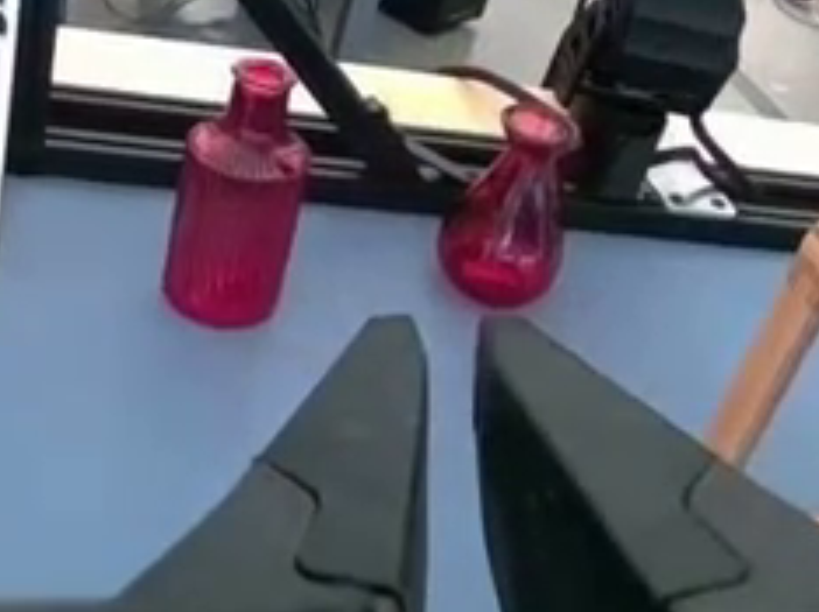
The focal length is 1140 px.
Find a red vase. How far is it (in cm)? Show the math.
Pixel: (243, 173)
Endpoints: (214, 322), (266, 61)
Size in pixels = √((266 − 214)² + (322 − 61)²) = 266 px
True size ≈ 12.8 cm
Depth = focal length × true size ÷ size in pixels = 1140 × 12.8 ÷ 266 = 54.9 cm
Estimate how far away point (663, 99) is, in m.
0.68
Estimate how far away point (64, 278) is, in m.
0.56
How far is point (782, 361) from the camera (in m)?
0.43
